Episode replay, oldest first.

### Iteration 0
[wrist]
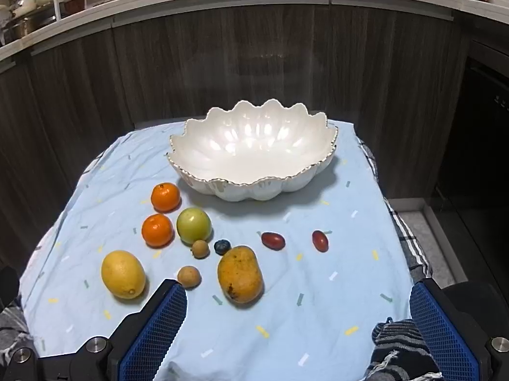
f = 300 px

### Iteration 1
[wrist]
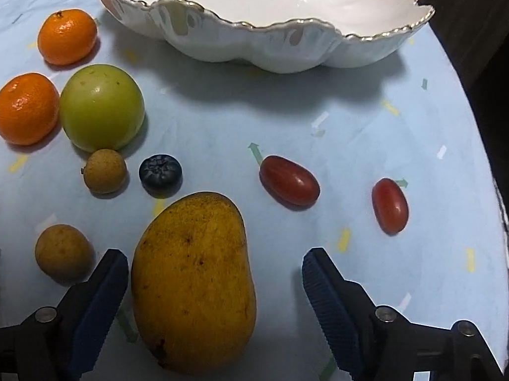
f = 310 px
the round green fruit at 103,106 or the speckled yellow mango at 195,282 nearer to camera The speckled yellow mango is closer.
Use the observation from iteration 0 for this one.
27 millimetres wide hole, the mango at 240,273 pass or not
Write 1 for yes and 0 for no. 0
